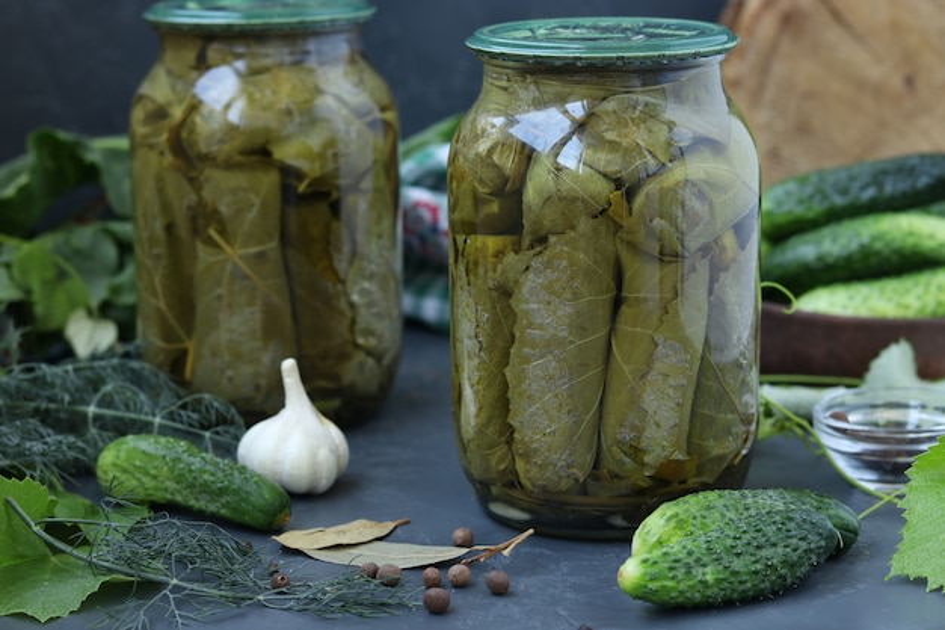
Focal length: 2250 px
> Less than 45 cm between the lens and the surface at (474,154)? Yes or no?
no
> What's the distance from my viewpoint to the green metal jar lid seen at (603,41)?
71.7 cm
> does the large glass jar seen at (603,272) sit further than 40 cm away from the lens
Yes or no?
yes
